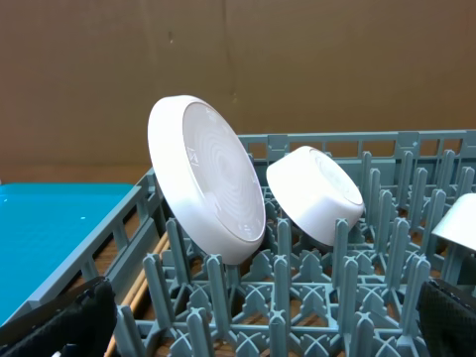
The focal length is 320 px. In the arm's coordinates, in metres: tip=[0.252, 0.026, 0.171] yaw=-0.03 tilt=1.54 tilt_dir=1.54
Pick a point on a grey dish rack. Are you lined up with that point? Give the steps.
Grey dish rack: pixel (350, 286)
Spot straight below the gripper: below the image
Gap right in the image ~ 0.058 m
Gap up in the image ~ 0.115 m
Image right, in the arm's axes = (cos(yaw), sin(yaw)) = (cos(-0.03), sin(-0.03)) = (1.000, -0.030)
Image up, in the arm's axes = (-sin(yaw), cos(yaw)) = (0.030, 1.000)
Move = gap right * image right + gap up * image up = 0.058 * (1.000, -0.030) + 0.115 * (0.030, 1.000) = (0.061, 0.113) m
Target = tip + move = (0.252, 0.026) + (0.061, 0.113) = (0.313, 0.139) m
Distance to move = sqrt(0.061**2 + 0.113**2) = 0.128 m
Lined up (within 0.02 m)? 0.128 >= 0.02, so no
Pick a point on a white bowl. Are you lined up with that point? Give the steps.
White bowl: pixel (202, 165)
Spot straight below the gripper: below the image
Gap right in the image ~ -0.061 m
Gap up in the image ~ 0.190 m
Image right, in the arm's axes = (cos(yaw), sin(yaw)) = (cos(-0.03), sin(-0.03)) = (1.000, -0.030)
Image up, in the arm's axes = (-sin(yaw), cos(yaw)) = (0.030, 1.000)
Move = gap right * image right + gap up * image up = -0.061 * (1.000, -0.030) + 0.190 * (0.030, 1.000) = (-0.055, 0.192) m
Target = tip + move = (0.252, 0.026) + (-0.055, 0.192) = (0.197, 0.218) m
Distance to move = sqrt((-0.055)**2 + 0.192**2) = 0.200 m
Lined up (within 0.02 m)? 0.200 >= 0.02, so no
